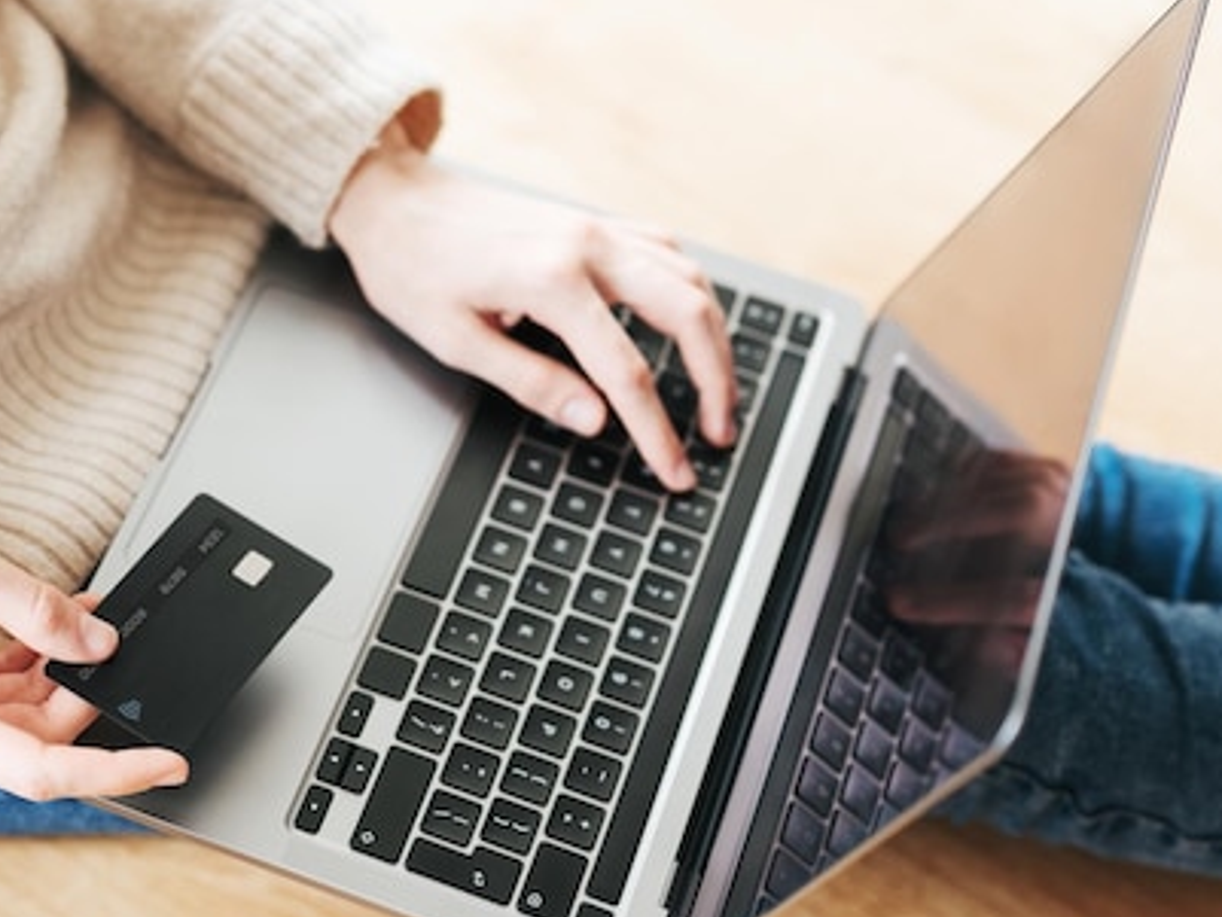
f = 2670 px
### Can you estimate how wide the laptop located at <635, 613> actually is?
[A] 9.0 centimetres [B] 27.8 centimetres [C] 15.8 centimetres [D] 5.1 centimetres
B

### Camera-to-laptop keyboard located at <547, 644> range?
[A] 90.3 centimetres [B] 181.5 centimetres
A

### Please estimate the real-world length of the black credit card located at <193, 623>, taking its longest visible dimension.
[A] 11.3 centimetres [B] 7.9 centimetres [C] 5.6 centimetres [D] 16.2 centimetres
B

